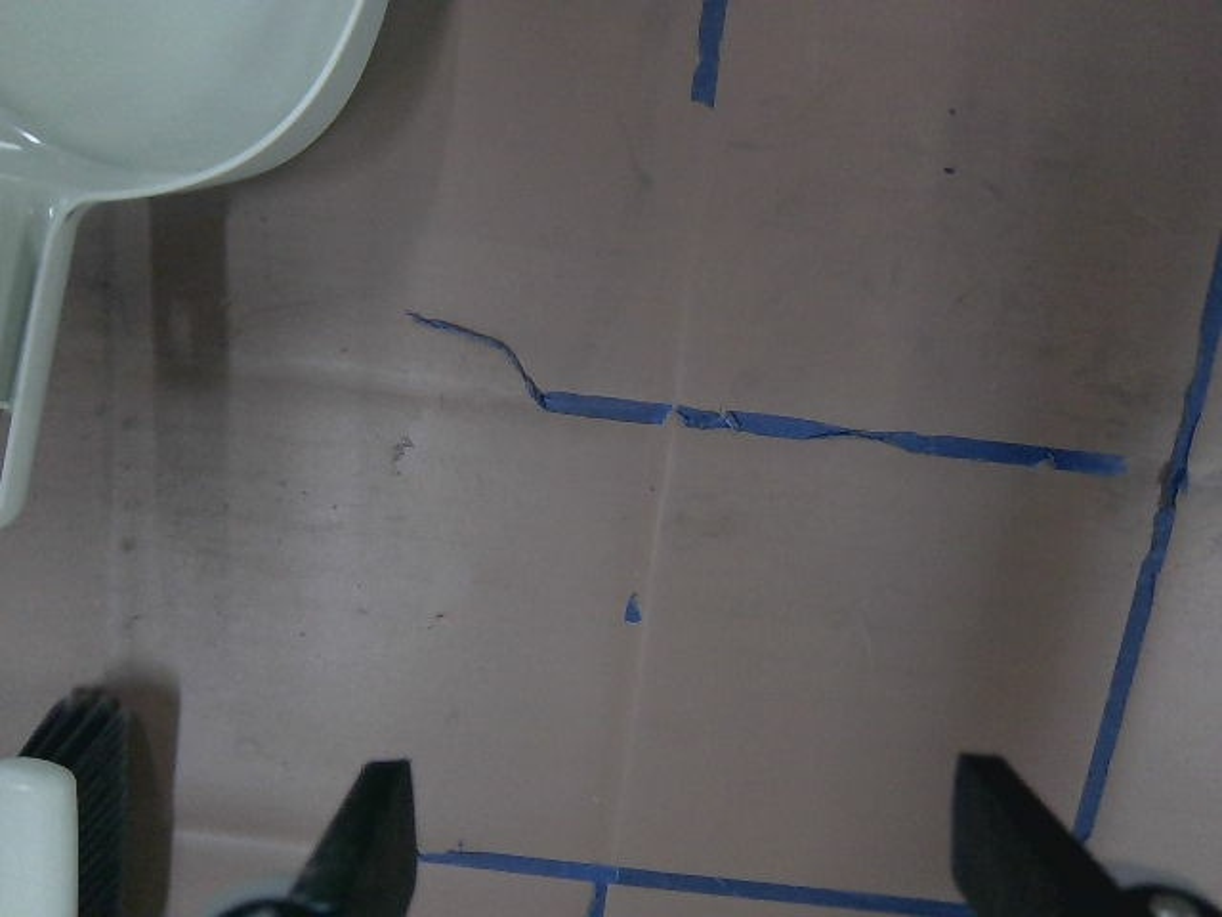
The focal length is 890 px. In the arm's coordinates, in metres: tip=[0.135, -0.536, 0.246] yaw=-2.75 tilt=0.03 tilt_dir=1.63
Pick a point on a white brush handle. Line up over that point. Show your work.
White brush handle: pixel (35, 788)
Going straight down, the gripper lands at: (647, 505)
Gap right in the picture ≈ -0.272 m
Gap up in the picture ≈ -0.111 m
Picture right, in the arm's axes = (cos(yaw), sin(yaw)) = (cos(-2.75), sin(-2.75)) = (-0.924, -0.382)
Picture up, in the arm's axes = (-sin(yaw), cos(yaw)) = (0.382, -0.924)
Move = gap right · picture right + gap up · picture up = -0.272 · (-0.924, -0.382) + (-0.111) · (0.382, -0.924) = (0.209, 0.206) m
New position = tip + move = (0.135, -0.536) + (0.209, 0.206) = (0.344, -0.330) m
Length of the move = √(0.209² + 0.206²) = 0.293 m
Already lined up (within 0.02 m)? 0.293 ≥ 0.02, so no
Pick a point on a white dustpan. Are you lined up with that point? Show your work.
White dustpan: pixel (128, 96)
Going straight down, the gripper lands at: (647, 505)
Gap right in the picture ≈ -0.219 m
Gap up in the picture ≈ 0.186 m
Picture right, in the arm's axes = (cos(yaw), sin(yaw)) = (cos(-2.75), sin(-2.75)) = (-0.924, -0.382)
Picture up, in the arm's axes = (-sin(yaw), cos(yaw)) = (0.382, -0.924)
Move = gap right · picture right + gap up · picture up = -0.219 · (-0.924, -0.382) + 0.186 · (0.382, -0.924) = (0.273, -0.088) m
New position = tip + move = (0.135, -0.536) + (0.273, -0.088) = (0.408, -0.624) m
Length of the move = √(0.273² + (-0.088)²) = 0.287 m
Lined up (within 0.02 m)? 0.287 ≥ 0.02, so no
